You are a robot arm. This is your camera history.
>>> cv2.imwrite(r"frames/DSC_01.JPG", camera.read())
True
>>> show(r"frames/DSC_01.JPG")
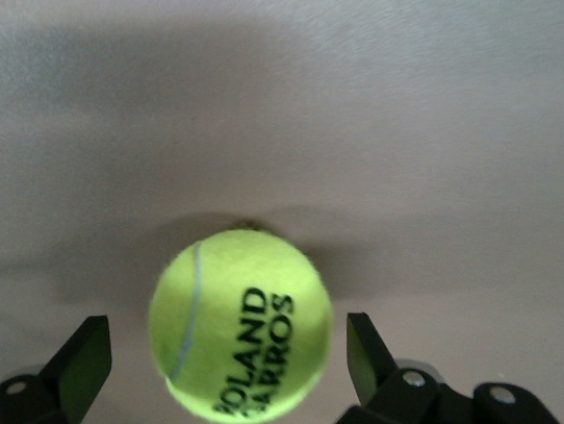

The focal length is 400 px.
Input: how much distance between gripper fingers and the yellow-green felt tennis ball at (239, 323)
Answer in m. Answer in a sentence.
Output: The Euclidean distance from the gripper fingertips to the yellow-green felt tennis ball at (239, 323) is 0.043 meters.
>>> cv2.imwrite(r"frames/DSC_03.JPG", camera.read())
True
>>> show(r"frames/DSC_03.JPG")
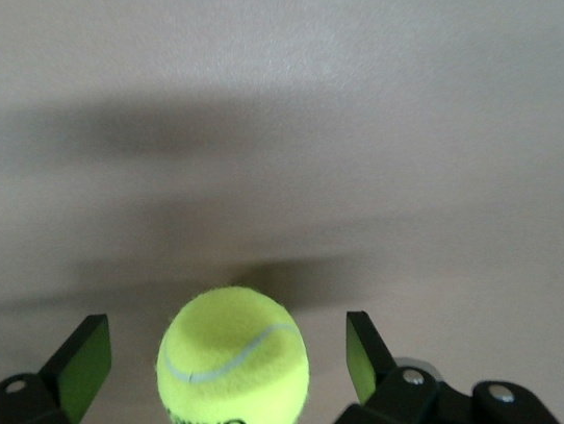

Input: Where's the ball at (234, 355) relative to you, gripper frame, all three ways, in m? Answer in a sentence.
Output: To bring the fingertips to the ball at (234, 355), the gripper must move 0.003 meters right, 0.010 meters down and 0.007 meters back.
